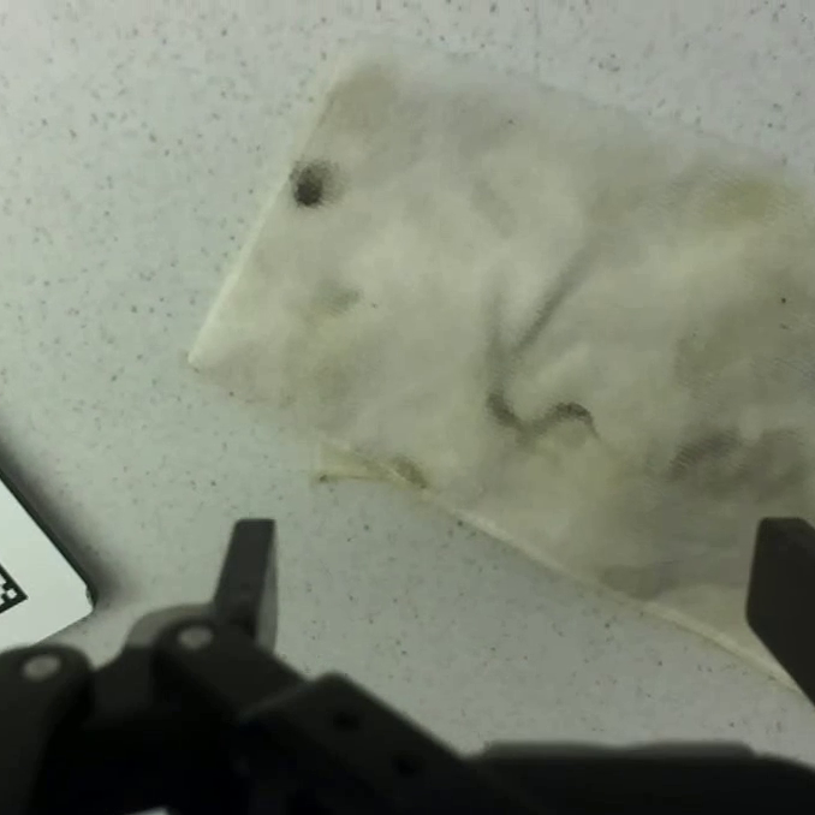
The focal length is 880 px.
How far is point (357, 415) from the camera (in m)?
0.329
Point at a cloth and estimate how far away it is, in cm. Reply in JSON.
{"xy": [616, 334], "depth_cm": 30.8}
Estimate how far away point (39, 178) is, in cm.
30.2
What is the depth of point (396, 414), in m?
0.328
